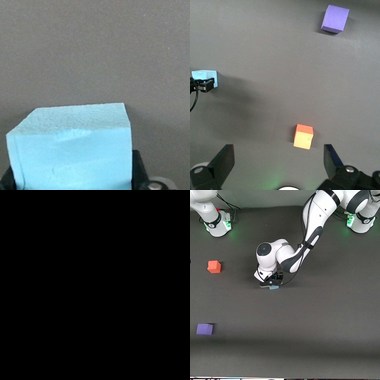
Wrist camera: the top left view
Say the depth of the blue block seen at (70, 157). Around 12.6 cm.
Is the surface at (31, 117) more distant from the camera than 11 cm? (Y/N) Y
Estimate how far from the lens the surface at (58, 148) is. Looks like 12.5 cm.
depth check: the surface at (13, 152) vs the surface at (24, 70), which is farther The more distant is the surface at (24, 70).
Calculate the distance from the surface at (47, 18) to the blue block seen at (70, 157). roughly 9.6 cm
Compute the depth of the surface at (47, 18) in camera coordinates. Somewhere near 17.4 cm.
